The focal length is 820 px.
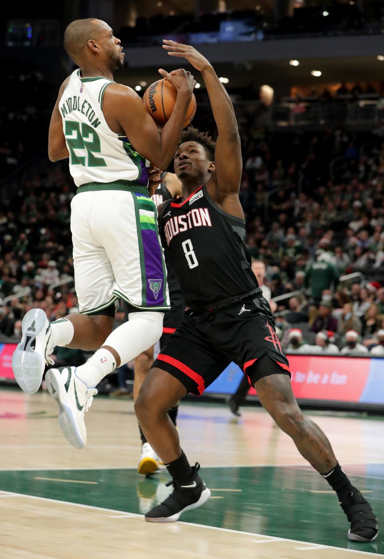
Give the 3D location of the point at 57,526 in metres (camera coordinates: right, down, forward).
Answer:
(-0.66, 1.21, 4.05)

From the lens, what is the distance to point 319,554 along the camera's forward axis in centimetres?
361

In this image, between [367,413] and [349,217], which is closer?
[367,413]

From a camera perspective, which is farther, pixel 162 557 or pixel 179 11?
pixel 179 11

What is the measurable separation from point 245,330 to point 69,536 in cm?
134

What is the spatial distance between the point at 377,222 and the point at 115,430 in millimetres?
11173

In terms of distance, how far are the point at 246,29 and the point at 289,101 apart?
3071 mm

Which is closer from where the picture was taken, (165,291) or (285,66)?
(165,291)

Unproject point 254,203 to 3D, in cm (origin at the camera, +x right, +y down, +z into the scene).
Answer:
(171, -210, 2262)

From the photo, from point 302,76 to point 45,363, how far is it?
25.6 metres

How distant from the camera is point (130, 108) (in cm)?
403

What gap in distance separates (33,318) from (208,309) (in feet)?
3.34

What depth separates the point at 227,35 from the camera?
24812 mm

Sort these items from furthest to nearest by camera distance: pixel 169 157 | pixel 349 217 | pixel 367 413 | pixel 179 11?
pixel 179 11
pixel 349 217
pixel 367 413
pixel 169 157

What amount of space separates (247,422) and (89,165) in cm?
703

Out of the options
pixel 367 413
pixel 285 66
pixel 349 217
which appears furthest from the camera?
pixel 285 66

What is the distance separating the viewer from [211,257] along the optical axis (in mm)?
4438

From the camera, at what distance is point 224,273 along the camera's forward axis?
4426 millimetres

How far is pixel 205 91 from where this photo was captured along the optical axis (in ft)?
93.2

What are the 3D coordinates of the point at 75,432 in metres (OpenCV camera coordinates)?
(-0.52, 0.68, 3.69)

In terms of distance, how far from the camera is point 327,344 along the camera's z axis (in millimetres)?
13391

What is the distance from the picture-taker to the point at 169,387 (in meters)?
4.38

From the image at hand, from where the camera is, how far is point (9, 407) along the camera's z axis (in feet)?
37.9
